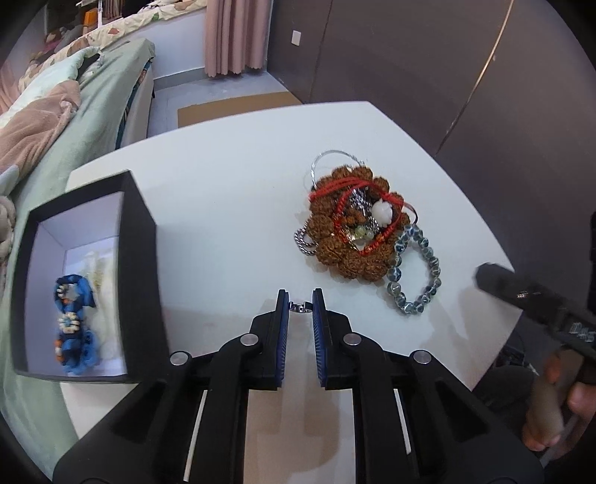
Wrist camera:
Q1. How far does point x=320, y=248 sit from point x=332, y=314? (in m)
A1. 0.059

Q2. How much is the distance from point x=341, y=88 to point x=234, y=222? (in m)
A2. 0.940

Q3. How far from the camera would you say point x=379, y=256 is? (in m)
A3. 0.153

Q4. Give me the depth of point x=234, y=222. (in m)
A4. 0.167

